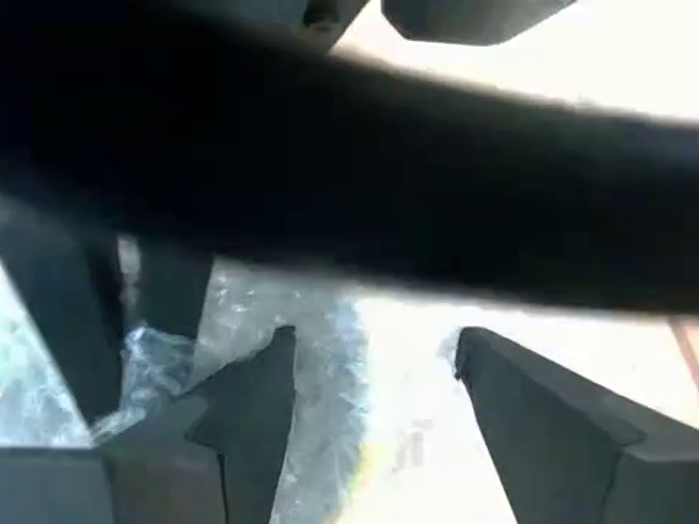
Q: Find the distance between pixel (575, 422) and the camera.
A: 6.6cm
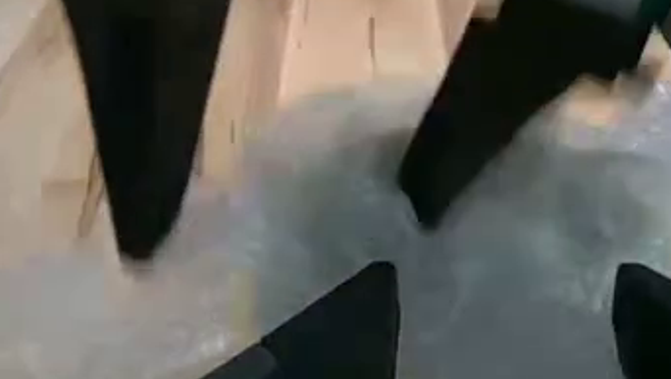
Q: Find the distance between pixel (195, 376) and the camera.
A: 20.2cm
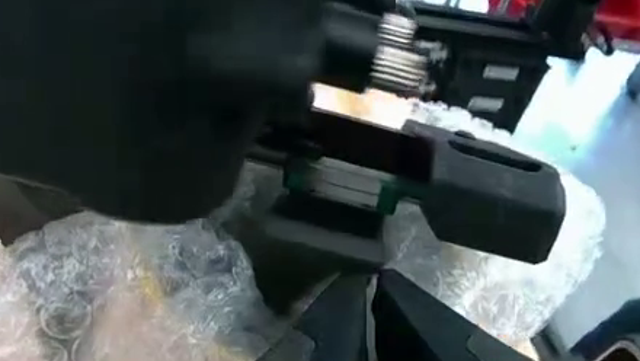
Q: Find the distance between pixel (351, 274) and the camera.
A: 9.7cm
